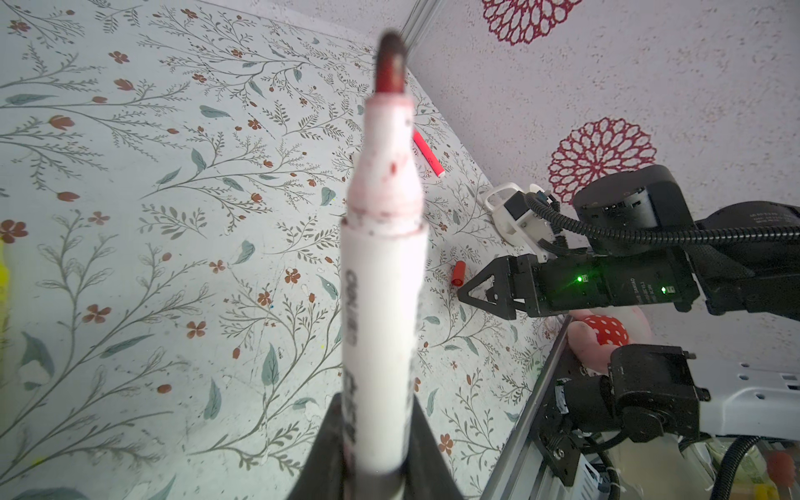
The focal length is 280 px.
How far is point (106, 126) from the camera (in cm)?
26.3
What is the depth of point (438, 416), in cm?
30.4
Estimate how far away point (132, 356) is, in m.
0.199
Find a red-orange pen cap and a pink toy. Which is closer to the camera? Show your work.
Red-orange pen cap: at (459, 269), depth: about 42.6 cm
Pink toy: at (604, 328), depth: about 47.8 cm
Comparison: 42.6 < 47.8
Closer: red-orange pen cap
